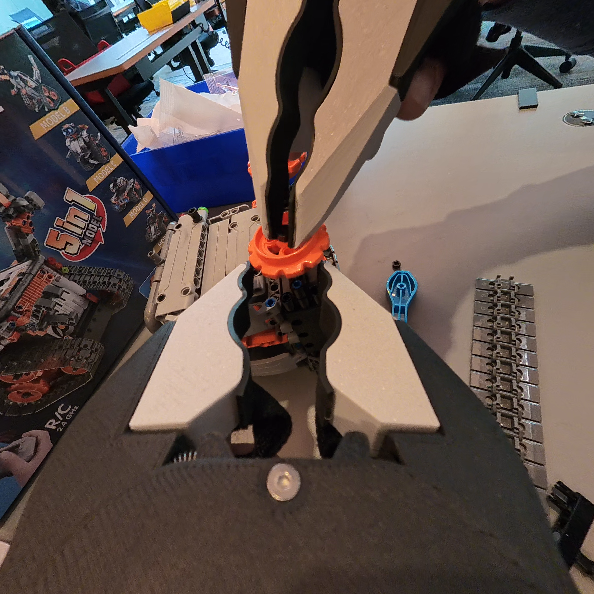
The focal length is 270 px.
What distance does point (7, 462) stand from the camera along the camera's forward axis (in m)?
0.21

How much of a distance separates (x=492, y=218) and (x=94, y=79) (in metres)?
2.33

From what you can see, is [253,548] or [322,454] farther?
[322,454]

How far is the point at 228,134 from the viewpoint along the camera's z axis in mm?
300

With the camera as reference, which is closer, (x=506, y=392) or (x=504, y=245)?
(x=506, y=392)

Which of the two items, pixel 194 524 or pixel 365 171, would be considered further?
pixel 365 171

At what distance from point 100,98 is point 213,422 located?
2.75 meters

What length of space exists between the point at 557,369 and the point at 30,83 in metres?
0.43

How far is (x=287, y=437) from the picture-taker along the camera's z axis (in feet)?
0.68

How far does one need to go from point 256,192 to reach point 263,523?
110 mm

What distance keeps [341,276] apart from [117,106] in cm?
246.1

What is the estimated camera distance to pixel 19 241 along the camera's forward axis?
19.9cm

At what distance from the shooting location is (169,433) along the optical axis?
60 millimetres

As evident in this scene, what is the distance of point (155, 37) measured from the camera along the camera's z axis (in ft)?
5.59

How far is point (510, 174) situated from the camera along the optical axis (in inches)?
11.89

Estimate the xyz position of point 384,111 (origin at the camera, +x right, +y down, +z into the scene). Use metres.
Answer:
(0.028, -0.061, 0.089)

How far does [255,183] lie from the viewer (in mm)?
115

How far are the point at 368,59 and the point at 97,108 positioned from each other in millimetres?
2843

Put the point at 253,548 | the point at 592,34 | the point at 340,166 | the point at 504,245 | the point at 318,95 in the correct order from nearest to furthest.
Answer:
the point at 253,548 < the point at 340,166 < the point at 318,95 < the point at 592,34 < the point at 504,245

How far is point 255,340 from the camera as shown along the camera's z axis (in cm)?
19.3

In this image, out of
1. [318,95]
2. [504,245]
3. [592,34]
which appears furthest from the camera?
[504,245]

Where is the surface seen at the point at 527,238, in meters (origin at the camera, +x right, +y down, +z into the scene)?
(0.207, -0.053, 0.254)

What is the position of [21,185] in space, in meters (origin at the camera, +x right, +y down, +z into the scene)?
(-0.208, -0.085, 0.195)
